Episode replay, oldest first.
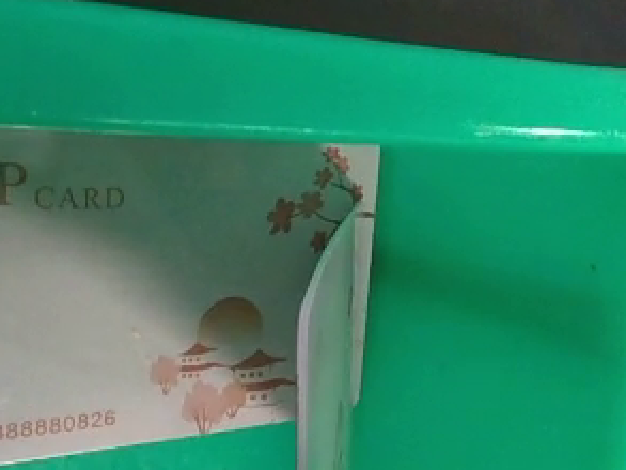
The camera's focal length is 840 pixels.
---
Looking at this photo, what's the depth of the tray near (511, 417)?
13.2 centimetres
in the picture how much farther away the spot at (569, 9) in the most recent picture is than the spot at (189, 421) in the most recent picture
6.0 centimetres
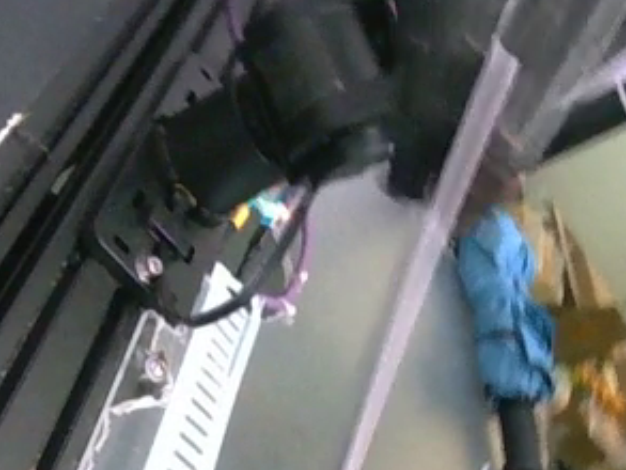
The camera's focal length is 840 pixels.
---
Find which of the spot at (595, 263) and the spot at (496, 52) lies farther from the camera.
the spot at (595, 263)
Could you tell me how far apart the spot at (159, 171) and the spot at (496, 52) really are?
37.5 centimetres
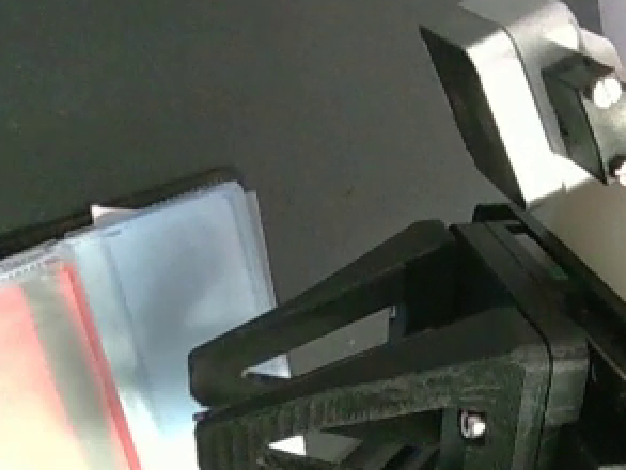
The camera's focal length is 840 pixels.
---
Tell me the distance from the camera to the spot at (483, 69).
17.4 centimetres
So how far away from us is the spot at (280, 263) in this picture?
29.9 centimetres
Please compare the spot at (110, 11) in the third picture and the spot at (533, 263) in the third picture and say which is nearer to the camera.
the spot at (533, 263) in the third picture
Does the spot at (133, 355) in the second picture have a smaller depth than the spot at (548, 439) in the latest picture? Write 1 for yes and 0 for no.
0
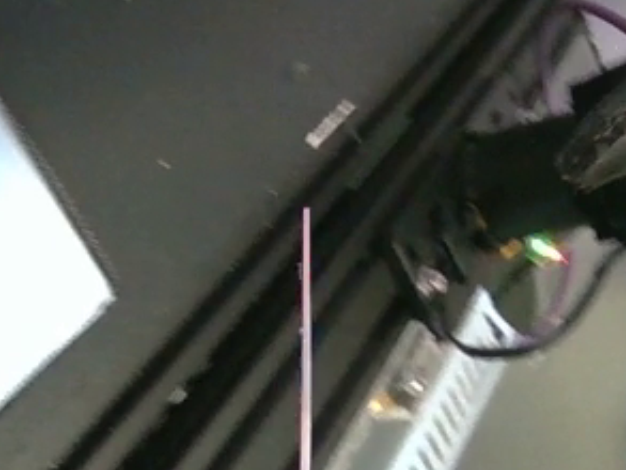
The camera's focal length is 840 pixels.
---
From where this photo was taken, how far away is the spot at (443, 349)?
41.9 centimetres
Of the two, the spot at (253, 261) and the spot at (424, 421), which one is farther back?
the spot at (424, 421)
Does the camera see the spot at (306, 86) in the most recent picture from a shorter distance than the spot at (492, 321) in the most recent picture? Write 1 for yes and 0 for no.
1
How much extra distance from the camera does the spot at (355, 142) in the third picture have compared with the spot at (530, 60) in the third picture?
17.3 centimetres
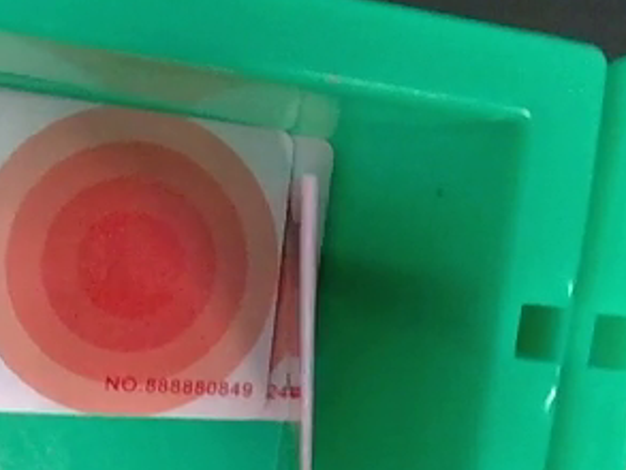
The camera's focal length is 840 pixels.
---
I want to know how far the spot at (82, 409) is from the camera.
14.2 centimetres
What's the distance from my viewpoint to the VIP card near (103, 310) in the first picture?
13.2 centimetres
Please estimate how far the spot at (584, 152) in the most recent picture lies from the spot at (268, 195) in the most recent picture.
6.4 centimetres
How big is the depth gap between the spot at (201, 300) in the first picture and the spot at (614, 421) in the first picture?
2.5 centimetres
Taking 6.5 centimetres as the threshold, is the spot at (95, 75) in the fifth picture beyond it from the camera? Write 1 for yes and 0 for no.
1
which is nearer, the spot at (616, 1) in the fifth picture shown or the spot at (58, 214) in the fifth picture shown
the spot at (58, 214) in the fifth picture shown
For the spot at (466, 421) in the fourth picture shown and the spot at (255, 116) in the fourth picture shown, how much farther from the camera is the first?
8.3 centimetres
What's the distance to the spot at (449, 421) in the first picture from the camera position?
14.4 centimetres
